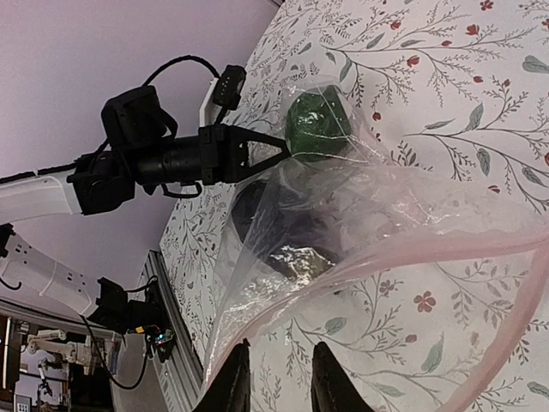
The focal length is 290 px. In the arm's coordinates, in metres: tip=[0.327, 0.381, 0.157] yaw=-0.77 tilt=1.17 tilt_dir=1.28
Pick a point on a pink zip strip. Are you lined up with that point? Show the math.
Pink zip strip: at (412, 257)
Spot straight below the gripper: (426, 340)
Error right in the image ≈ 0.000 m
Error up in the image ≈ 0.064 m
Image right, in the arm's axes = (cos(yaw), sin(yaw)) = (cos(-0.77), sin(-0.77)) = (0.718, -0.696)
Image up, in the arm's axes = (-sin(yaw), cos(yaw)) = (0.696, 0.718)
Move = error right × image right + error up × image up = 0.000 × (0.718, -0.696) + 0.064 × (0.696, 0.718) = (0.045, 0.046) m
Target = tip + move = (0.327, 0.381) + (0.045, 0.046) = (0.372, 0.427) m
Length of the move = √(0.045² + 0.046²) = 0.064 m
Lined up (within 0.02 m)? 0.064 ≥ 0.02, so no
